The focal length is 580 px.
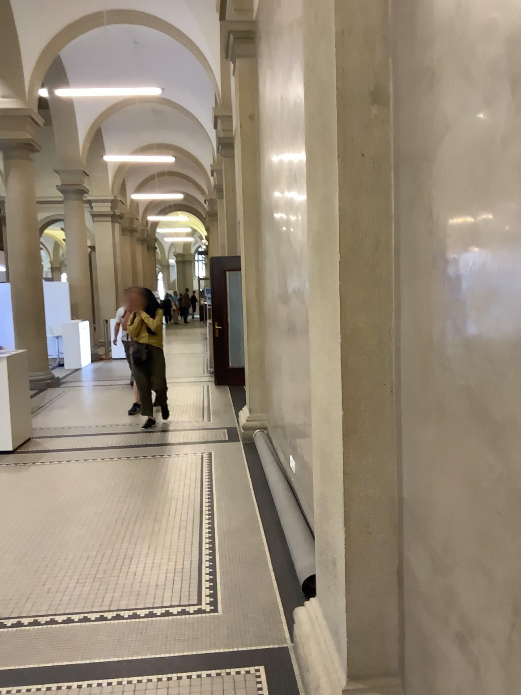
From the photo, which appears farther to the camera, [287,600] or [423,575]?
[287,600]

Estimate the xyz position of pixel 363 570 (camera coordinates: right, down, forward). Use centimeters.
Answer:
(34, 74, 191)

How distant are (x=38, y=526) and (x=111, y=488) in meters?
0.78

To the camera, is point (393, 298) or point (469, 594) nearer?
point (469, 594)

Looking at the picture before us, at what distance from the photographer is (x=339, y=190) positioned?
5.97 ft

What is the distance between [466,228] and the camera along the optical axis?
130 centimetres

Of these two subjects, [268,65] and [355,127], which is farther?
[268,65]

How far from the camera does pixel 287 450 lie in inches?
171

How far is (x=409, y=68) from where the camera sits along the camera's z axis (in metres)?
1.60

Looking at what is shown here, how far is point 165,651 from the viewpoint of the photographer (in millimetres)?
2531

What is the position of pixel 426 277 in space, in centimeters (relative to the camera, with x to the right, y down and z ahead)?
(44, -19, 156)

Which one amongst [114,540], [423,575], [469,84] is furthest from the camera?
[114,540]

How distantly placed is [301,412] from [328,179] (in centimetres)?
197

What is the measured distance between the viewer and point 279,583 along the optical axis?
3094mm

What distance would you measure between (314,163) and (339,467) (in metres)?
1.07

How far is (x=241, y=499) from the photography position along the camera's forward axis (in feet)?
14.3

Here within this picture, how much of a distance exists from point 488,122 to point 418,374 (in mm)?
724

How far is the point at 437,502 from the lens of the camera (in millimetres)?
1537

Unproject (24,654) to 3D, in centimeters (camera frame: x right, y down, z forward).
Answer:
(-105, 136, 255)

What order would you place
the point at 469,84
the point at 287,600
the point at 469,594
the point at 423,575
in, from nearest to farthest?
the point at 469,84, the point at 469,594, the point at 423,575, the point at 287,600

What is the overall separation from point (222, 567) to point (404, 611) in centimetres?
164

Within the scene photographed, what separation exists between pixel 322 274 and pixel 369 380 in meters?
0.44

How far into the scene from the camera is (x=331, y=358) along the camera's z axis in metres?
2.00
